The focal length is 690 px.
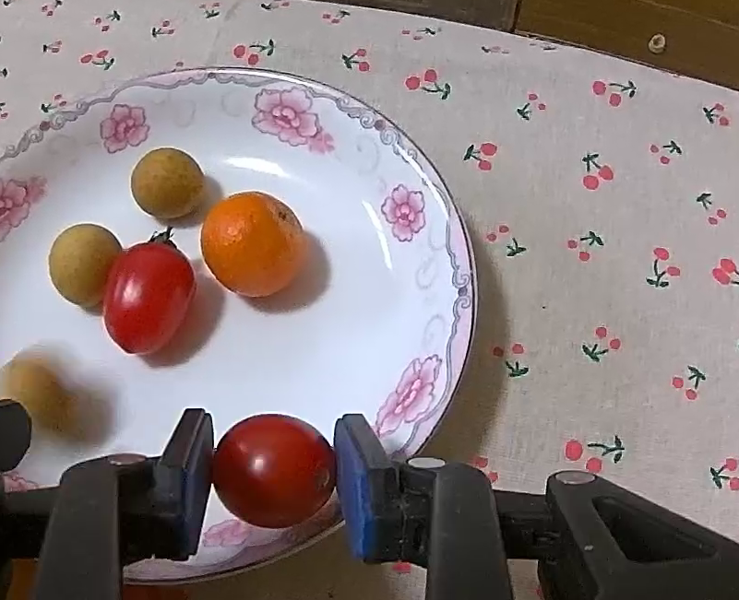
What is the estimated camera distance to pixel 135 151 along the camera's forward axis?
25.7cm

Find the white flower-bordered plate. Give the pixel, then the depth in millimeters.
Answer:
[435,219], 220 millimeters

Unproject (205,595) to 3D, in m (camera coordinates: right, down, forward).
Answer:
(-0.047, 0.090, 0.190)

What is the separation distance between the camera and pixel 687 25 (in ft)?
2.424

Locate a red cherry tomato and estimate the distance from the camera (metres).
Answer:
(273, 470), 0.132 metres

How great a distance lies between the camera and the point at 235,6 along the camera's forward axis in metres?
0.318

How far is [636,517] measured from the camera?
84 millimetres

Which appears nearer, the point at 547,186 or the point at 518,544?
the point at 518,544

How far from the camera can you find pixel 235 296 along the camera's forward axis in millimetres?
234

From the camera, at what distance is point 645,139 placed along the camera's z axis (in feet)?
0.894

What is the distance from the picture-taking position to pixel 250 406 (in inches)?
8.45

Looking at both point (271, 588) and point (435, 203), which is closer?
point (271, 588)

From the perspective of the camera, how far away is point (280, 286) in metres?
0.223

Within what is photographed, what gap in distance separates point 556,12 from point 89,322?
0.699 meters

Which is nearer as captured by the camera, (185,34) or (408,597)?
(408,597)

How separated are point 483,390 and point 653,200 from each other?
0.109 m

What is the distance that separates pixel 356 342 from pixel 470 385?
0.133 ft

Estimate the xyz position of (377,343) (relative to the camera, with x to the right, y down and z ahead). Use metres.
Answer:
(0.003, 0.014, 0.220)

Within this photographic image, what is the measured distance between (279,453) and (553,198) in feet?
0.562
